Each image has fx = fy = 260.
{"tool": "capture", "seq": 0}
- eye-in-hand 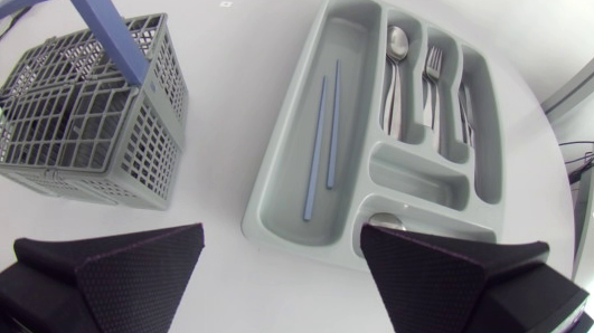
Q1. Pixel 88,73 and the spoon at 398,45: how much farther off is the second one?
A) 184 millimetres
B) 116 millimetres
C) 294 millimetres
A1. A

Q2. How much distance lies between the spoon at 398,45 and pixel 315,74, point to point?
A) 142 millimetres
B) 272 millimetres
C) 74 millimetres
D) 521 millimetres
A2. A

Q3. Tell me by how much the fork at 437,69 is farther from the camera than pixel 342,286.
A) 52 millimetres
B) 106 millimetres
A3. B

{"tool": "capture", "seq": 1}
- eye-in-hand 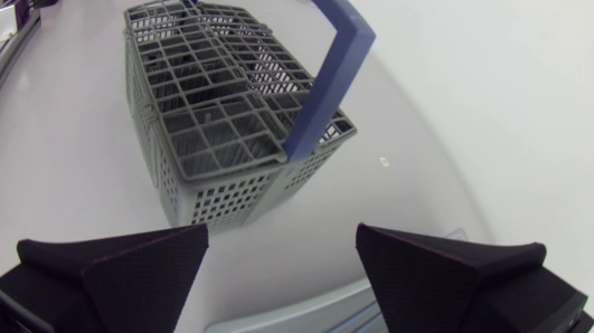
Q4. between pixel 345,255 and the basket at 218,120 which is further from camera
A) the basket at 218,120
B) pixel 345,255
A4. B

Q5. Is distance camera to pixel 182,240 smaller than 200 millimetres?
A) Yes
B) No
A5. A

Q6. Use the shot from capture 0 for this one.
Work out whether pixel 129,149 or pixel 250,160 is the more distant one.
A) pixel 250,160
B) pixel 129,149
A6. A

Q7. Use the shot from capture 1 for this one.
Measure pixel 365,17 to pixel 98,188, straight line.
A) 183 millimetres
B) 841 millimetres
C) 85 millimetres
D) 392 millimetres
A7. B

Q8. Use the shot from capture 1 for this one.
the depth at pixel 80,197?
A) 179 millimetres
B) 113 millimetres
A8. A

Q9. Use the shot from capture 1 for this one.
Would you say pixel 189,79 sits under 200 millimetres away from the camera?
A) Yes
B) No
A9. A

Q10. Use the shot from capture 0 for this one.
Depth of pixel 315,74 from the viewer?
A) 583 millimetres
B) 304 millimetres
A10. B

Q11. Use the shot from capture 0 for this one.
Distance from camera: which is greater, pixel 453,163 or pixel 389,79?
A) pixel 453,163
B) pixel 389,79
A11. B

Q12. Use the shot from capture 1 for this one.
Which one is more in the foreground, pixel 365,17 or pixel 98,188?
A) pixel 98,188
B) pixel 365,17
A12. A

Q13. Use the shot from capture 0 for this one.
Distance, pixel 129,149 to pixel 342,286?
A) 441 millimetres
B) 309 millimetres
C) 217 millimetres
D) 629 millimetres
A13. C

